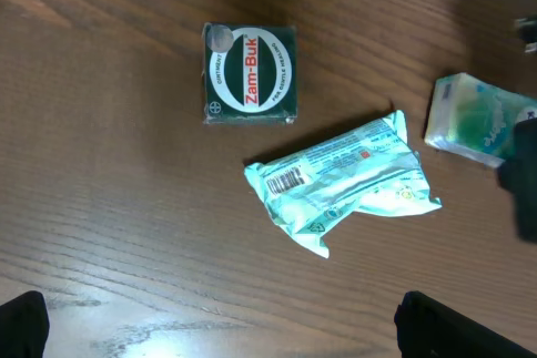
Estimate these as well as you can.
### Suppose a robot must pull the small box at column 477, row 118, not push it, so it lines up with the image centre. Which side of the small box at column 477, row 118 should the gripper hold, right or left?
left

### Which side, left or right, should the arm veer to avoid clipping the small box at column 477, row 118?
left

